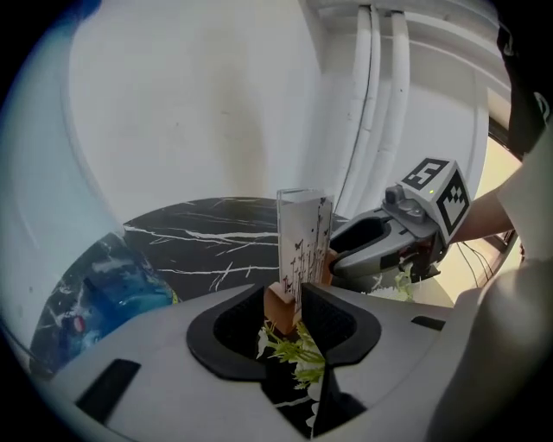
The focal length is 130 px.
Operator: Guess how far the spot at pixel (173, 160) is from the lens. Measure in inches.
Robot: 10.9
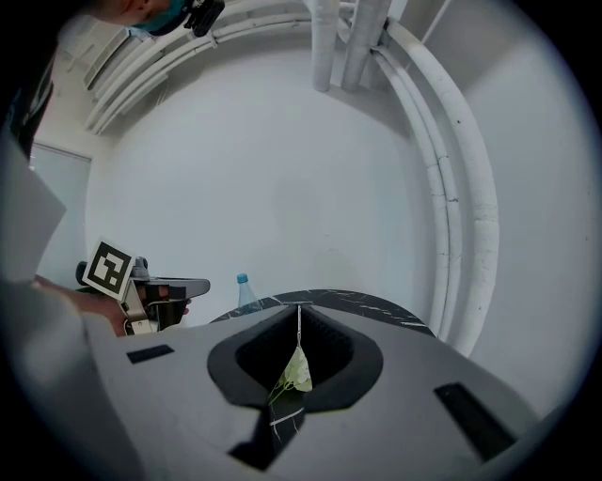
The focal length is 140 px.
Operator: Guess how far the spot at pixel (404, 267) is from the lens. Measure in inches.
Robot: 27.4
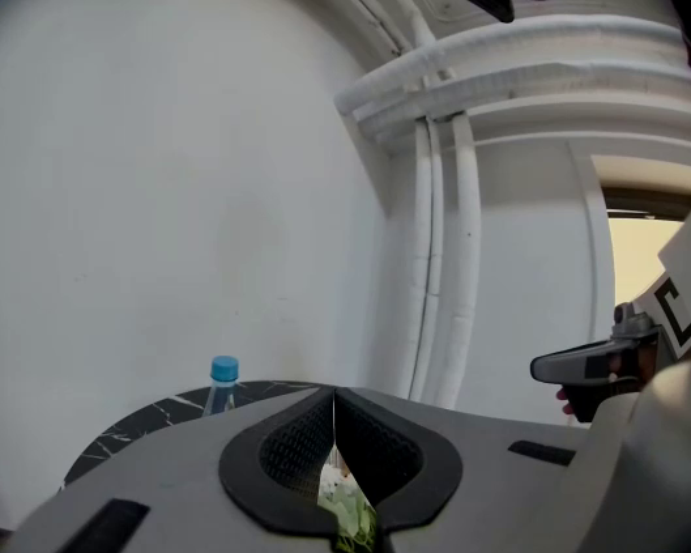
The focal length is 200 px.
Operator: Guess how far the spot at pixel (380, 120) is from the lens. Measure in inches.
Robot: 35.5
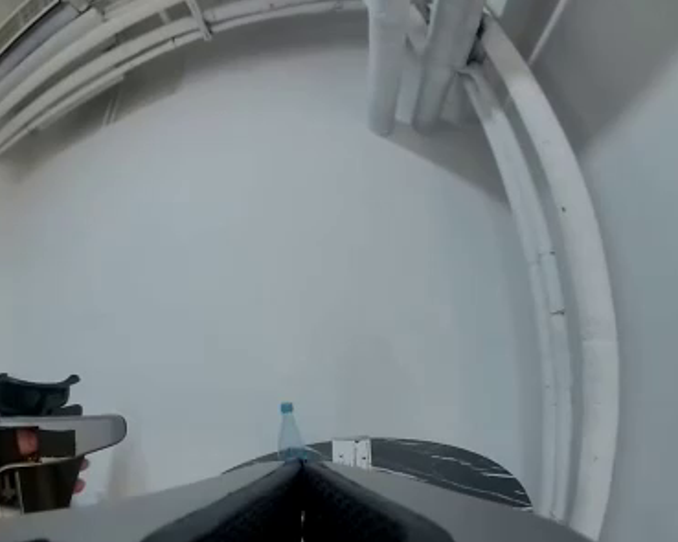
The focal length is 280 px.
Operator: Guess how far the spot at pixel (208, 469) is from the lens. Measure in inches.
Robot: 33.5
